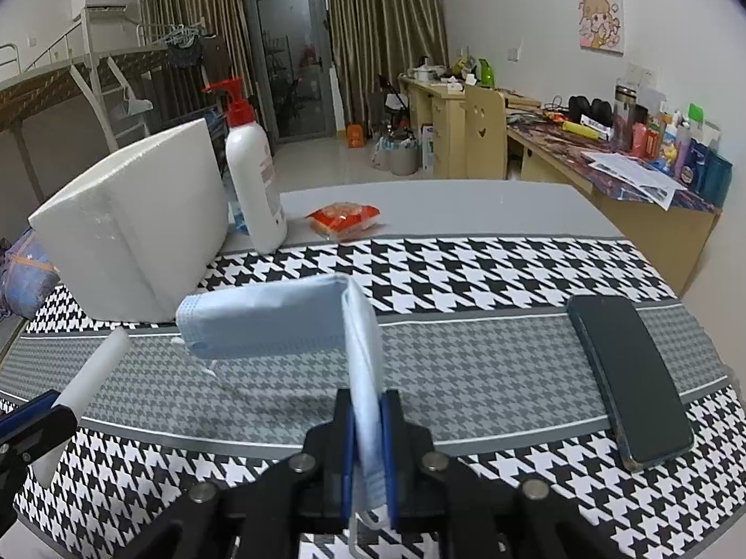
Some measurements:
To look directly at the dark phone, should a person sharing the camera's viewpoint turn right or left?
=> Right.
With only the camera's flash as light, would the small orange-red packet at pixel 337,220 receive more flash light than the dark phone?
=> No.
Which edge of the photo, left or right, is the dark phone farther from?
=> Left.
When painting this scene from back to front, would the small orange-red packet at pixel 337,220 be painted after the dark phone?
=> No.
If you slide a card upward over the picture from the bottom, which of the dark phone or the small orange-red packet at pixel 337,220 disappears sooner?
=> The dark phone.
